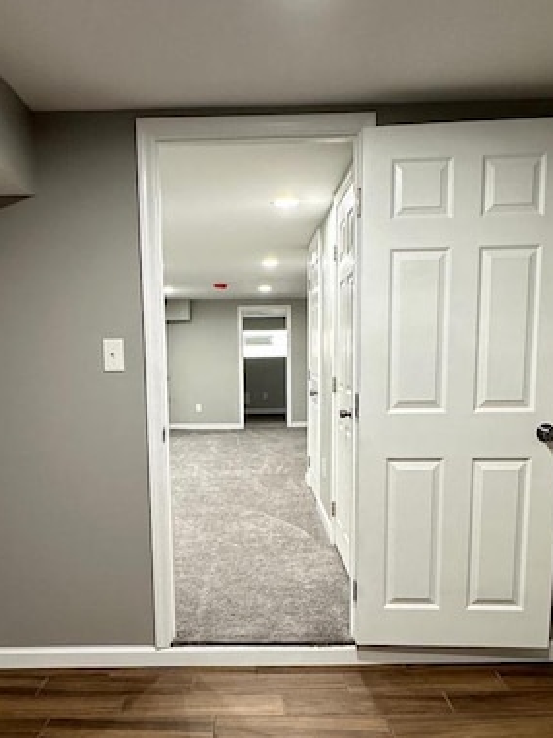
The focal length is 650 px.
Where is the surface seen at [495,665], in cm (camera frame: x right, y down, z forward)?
(91, 126, 262)

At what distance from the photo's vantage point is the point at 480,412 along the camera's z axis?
101 inches

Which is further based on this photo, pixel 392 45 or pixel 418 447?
pixel 418 447

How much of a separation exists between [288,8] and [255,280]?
6.48 meters

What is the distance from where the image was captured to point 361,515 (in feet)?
8.43

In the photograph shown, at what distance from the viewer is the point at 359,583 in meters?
2.59

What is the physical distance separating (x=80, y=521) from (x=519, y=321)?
1893 mm

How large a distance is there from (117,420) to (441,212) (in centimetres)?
147

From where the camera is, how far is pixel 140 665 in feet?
8.42

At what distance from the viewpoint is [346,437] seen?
12.1 feet

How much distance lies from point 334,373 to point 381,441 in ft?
5.47

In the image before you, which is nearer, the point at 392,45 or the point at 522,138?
the point at 392,45

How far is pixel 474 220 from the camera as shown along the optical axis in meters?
2.53

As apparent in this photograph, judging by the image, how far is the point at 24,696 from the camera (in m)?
2.33

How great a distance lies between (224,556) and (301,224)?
8.16 feet

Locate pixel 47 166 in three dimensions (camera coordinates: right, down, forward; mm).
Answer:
(-886, -749, 2554)

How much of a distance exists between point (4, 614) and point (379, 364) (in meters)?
1.86

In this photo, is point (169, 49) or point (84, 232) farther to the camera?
point (84, 232)

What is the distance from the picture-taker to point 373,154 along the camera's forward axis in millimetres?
2546

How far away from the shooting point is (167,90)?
239cm

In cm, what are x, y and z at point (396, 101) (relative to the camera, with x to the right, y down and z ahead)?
(43, -96, 261)
